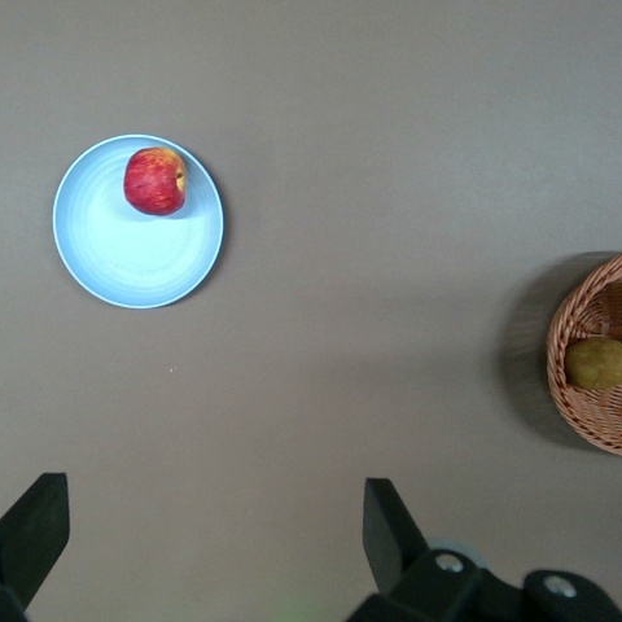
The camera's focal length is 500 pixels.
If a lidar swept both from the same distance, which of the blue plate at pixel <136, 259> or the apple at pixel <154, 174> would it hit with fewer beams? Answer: the apple
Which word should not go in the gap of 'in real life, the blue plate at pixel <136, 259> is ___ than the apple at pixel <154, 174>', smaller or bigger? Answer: smaller
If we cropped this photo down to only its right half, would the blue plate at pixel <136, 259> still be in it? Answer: no
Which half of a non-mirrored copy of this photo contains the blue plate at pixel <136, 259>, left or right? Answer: left
